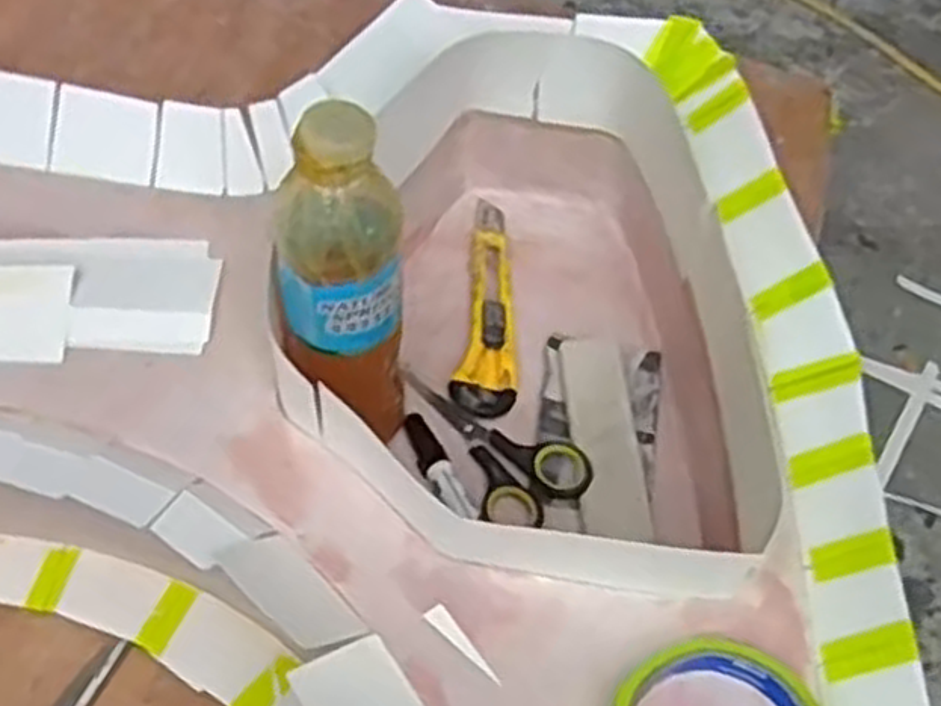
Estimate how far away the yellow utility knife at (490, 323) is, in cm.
66.8
